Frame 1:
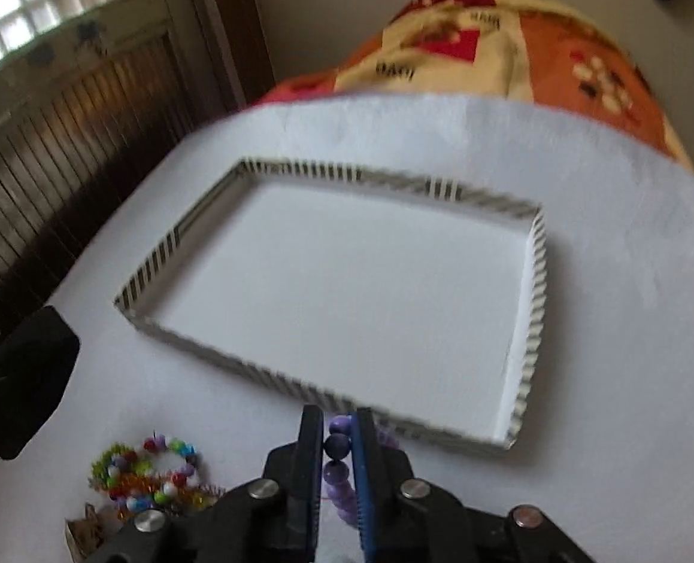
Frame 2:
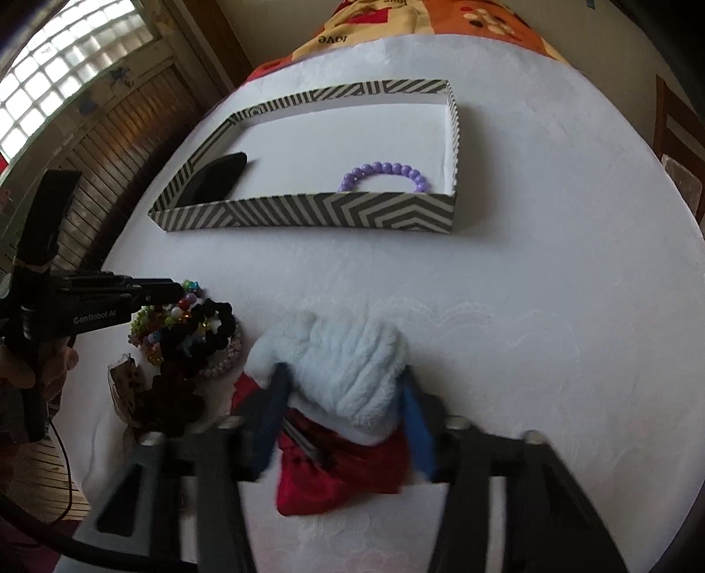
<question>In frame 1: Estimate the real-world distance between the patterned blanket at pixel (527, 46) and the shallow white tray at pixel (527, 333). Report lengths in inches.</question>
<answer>I get 19 inches.</answer>
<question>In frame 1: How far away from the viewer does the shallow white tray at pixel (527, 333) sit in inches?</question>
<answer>9 inches, roughly.</answer>
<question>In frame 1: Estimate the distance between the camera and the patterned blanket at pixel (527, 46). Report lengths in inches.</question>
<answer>It's 17 inches away.</answer>
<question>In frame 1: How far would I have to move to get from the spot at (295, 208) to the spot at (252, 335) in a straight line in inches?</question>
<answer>About 6 inches apart.</answer>
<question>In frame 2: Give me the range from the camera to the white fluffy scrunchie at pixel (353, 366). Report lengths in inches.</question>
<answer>The white fluffy scrunchie at pixel (353, 366) sits about 4 inches away.</answer>
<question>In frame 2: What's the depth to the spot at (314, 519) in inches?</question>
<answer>Approximately 5 inches.</answer>
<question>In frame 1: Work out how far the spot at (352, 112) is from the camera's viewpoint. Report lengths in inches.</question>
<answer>17 inches.</answer>
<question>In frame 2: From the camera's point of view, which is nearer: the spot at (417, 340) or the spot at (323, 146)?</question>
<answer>It's the spot at (417, 340).</answer>
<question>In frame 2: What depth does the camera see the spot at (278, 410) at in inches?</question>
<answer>About 4 inches from the camera.</answer>
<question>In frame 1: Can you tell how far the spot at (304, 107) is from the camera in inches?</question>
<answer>Approximately 18 inches.</answer>
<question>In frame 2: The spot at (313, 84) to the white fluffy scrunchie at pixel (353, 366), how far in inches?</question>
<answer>They're about 17 inches apart.</answer>
